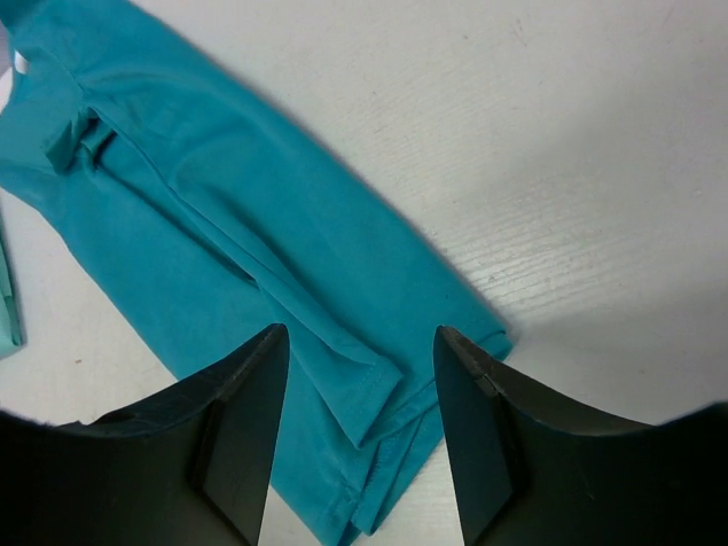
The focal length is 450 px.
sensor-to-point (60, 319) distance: 17.2 in
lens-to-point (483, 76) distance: 9.2 in
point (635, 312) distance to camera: 7.8 in
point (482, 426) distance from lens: 3.3 in
